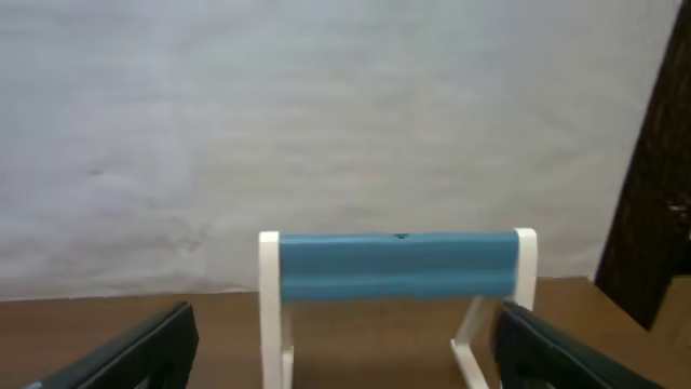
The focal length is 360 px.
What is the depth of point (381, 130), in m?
0.597
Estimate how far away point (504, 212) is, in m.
0.679
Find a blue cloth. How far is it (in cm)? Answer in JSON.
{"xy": [373, 265], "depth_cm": 37.6}
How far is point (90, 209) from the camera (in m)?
0.594
